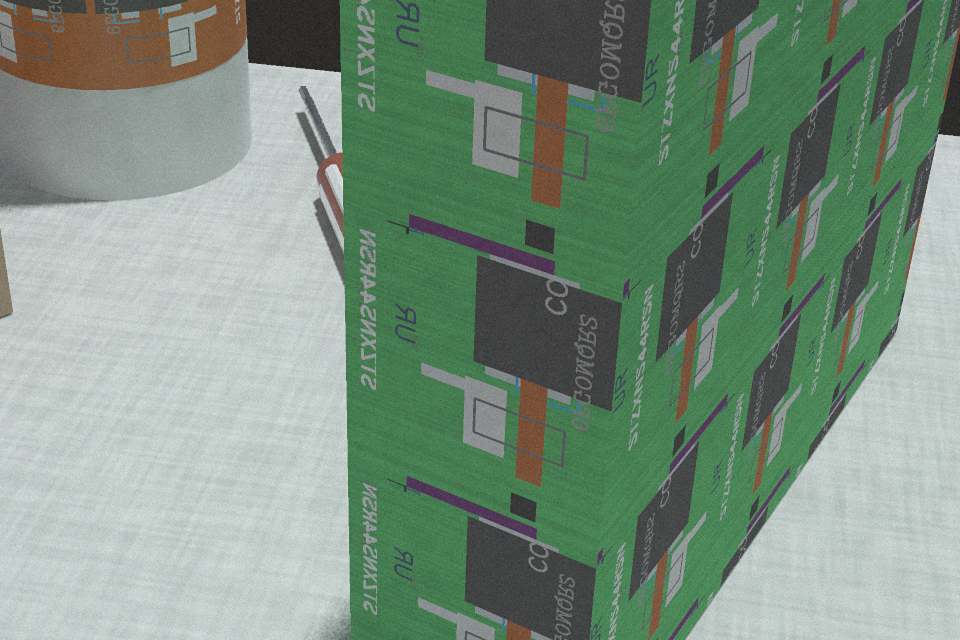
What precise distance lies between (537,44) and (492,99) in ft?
0.044

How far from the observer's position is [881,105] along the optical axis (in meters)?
0.367

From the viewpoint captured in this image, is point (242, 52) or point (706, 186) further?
point (242, 52)

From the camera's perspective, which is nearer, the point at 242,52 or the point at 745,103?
the point at 745,103

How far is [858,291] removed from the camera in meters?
0.407

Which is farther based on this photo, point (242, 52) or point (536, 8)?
point (242, 52)

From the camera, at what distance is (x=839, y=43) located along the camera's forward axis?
320 mm

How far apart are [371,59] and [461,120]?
0.019 metres

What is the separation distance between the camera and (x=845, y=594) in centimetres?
37.5

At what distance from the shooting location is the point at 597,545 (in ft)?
0.929

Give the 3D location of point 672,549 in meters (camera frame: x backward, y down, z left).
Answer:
(-0.327, 0.048, -0.040)

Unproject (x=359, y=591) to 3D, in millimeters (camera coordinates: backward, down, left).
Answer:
(-325, 56, 25)

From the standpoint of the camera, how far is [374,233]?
276mm

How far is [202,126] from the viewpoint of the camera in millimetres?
524

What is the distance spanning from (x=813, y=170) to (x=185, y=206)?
25.3cm

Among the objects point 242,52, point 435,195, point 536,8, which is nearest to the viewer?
point 536,8

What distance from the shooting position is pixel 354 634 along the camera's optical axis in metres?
0.333

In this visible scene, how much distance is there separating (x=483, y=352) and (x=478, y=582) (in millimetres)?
54

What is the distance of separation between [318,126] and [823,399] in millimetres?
221

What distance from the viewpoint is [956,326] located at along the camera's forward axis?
18.72 inches

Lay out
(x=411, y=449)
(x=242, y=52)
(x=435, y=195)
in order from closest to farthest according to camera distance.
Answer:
(x=435, y=195)
(x=411, y=449)
(x=242, y=52)

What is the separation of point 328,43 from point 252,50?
0.160 ft

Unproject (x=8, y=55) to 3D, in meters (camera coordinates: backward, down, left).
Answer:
(-0.506, -0.085, 0.151)
